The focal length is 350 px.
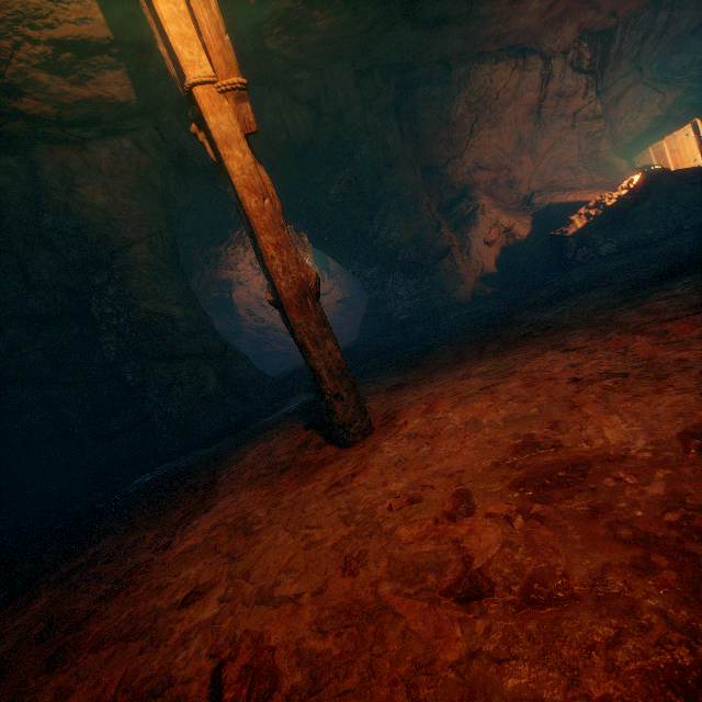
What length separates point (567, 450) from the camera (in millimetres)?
1552

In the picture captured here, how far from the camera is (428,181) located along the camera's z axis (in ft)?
32.2

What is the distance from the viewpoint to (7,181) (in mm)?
5105

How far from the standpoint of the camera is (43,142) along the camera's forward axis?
496 centimetres

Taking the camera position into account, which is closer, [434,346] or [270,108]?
[434,346]

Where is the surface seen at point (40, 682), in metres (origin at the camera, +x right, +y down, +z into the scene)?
(-1.37, 1.46, 1.54)

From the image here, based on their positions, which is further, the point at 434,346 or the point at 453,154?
the point at 453,154

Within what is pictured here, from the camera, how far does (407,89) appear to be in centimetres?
791

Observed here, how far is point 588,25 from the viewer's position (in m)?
8.25

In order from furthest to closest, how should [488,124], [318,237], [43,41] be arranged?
[318,237] > [488,124] > [43,41]

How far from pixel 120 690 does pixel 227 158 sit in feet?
9.63

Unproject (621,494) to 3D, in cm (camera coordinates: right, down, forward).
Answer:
(93, 49, 121)

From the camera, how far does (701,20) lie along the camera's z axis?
8.51 meters

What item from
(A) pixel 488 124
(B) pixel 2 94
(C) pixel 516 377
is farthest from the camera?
(A) pixel 488 124

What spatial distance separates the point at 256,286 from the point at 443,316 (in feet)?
31.7

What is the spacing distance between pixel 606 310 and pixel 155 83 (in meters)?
6.16

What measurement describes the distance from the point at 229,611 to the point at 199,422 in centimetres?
489

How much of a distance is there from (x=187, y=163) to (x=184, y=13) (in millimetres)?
4490

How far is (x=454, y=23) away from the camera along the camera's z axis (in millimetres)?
6559

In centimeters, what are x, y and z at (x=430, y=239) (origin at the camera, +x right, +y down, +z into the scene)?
(198, -277, 872)

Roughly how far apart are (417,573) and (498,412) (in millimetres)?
1197

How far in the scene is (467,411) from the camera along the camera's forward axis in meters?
2.28

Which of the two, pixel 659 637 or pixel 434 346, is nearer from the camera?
pixel 659 637
